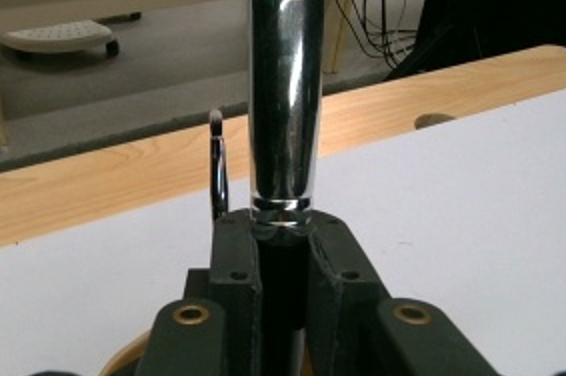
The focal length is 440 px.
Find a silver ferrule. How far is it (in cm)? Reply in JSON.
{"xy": [287, 11], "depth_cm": 7.9}
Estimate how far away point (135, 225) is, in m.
0.266
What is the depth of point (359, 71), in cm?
168.2
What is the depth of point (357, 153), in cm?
31.7
